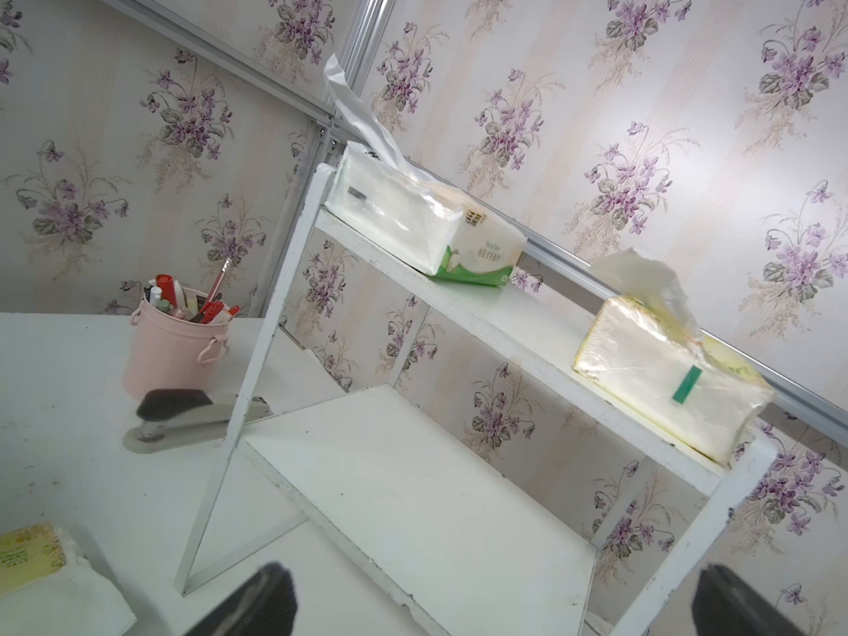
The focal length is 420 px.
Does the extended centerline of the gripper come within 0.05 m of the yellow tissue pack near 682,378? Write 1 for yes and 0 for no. 0
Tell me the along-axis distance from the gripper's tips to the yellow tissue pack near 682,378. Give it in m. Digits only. 0.123
